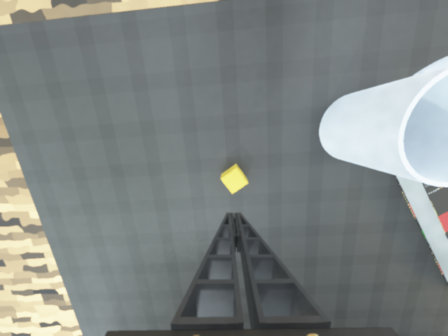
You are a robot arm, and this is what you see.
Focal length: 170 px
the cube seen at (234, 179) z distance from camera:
19 centimeters
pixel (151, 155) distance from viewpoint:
21 centimeters
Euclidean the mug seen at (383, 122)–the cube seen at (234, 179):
13 centimeters
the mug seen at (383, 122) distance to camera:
12 centimeters
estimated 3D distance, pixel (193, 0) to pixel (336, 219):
115 centimeters
